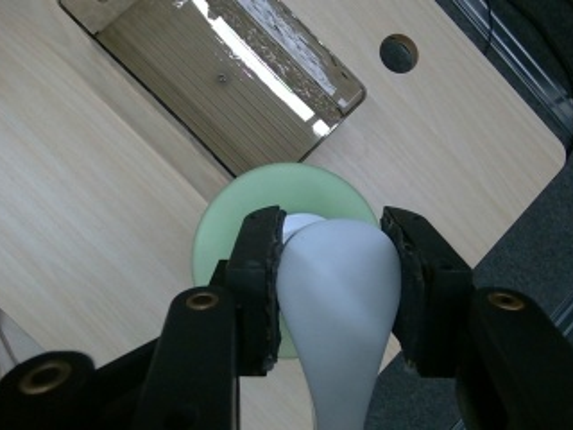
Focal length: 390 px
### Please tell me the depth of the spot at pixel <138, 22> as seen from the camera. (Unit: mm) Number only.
435

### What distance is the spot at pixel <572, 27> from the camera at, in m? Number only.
1.197

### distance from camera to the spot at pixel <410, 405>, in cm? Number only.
108.1

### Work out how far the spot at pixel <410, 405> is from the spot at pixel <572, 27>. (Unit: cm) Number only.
126.6

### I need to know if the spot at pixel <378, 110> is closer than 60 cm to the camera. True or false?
True

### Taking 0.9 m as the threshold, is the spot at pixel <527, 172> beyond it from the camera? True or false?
False

